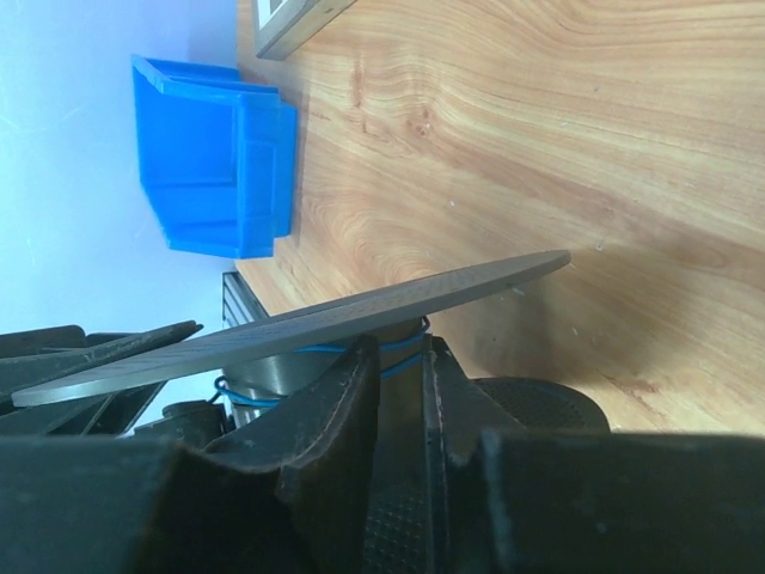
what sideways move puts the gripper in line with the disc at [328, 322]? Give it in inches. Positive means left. 0.7
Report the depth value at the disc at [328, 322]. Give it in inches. 5.3
